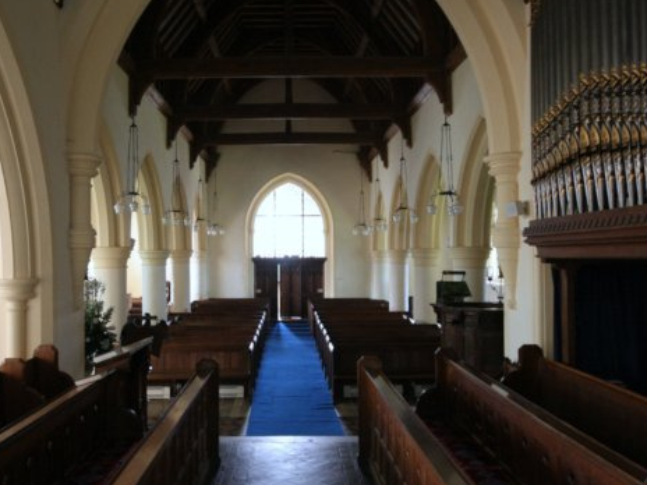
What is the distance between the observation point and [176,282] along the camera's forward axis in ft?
41.6

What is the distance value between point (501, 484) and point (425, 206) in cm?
830

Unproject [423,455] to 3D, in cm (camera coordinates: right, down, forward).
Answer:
(39, 84, 259)

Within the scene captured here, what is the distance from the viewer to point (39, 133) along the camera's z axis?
4220mm

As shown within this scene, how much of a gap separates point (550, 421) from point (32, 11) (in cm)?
394

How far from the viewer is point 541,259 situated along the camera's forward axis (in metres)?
4.30

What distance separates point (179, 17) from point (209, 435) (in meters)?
6.55

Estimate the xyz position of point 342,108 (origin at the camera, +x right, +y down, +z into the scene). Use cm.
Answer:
(30, -227, 1085)

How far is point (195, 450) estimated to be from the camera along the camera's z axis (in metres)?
3.71

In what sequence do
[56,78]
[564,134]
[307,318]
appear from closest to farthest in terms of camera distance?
[564,134]
[56,78]
[307,318]

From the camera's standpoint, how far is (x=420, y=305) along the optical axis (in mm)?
11854

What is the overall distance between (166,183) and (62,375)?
7010 mm

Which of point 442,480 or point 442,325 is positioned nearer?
point 442,480

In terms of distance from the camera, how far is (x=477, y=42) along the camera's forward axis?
4914mm

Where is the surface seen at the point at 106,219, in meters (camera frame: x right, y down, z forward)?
(-2.83, -0.30, 8.18)

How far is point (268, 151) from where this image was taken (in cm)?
1625

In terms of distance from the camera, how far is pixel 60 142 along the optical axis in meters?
4.58

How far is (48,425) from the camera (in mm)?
2970

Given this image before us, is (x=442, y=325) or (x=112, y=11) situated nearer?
(x=112, y=11)

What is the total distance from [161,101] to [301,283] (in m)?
7.71

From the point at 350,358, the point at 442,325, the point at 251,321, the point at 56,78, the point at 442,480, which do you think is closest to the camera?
the point at 442,480

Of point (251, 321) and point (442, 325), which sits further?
point (251, 321)

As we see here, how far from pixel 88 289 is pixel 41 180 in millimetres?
2930
